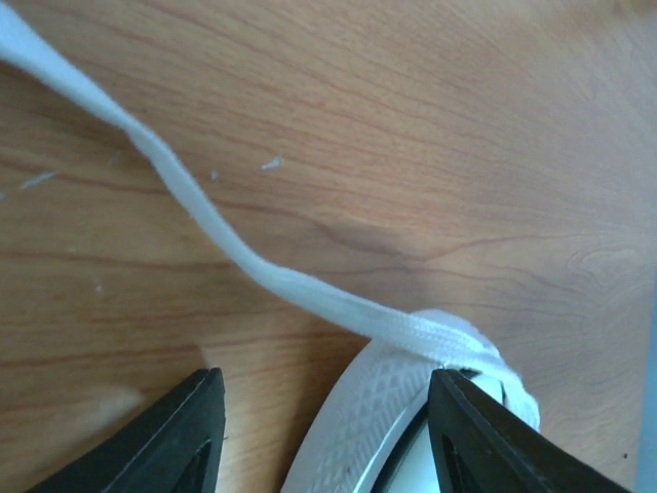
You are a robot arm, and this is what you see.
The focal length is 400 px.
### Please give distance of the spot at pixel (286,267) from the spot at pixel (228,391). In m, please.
I'd say 0.036 m.

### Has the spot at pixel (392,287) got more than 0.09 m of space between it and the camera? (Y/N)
Y

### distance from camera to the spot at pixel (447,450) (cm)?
Its depth is about 8.9 cm.

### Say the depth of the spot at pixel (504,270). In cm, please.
It's roughly 20.4 cm from the lens.

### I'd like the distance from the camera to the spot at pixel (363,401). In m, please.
It's 0.103 m away.

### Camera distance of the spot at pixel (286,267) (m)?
I'd estimate 0.112 m.

